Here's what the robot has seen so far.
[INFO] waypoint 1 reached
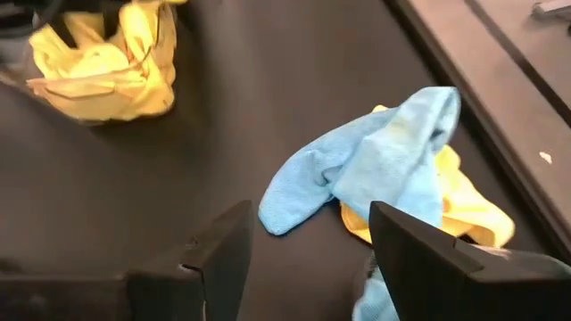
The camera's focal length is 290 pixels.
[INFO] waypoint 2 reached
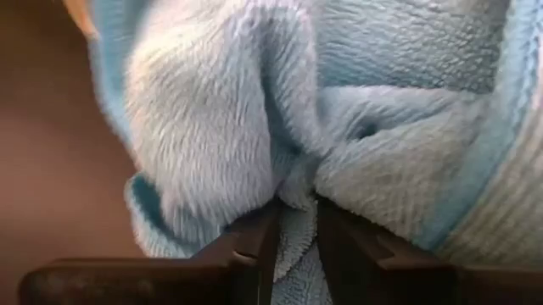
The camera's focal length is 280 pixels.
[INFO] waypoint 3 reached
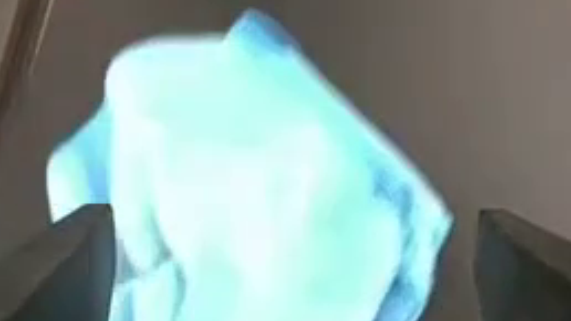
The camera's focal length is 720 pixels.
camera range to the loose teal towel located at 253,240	293 mm
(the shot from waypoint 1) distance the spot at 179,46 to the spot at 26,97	243 mm
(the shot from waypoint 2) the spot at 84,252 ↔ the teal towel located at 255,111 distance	211 mm
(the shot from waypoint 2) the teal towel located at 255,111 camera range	69 mm
